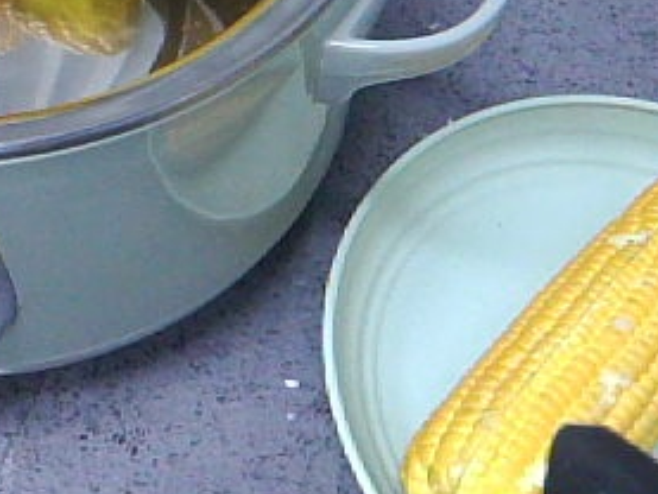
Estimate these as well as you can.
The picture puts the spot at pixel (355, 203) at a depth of four hundred nine millimetres.
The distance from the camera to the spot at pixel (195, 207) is two hundred ninety-seven millimetres.
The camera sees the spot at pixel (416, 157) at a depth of three hundred ninety-three millimetres.
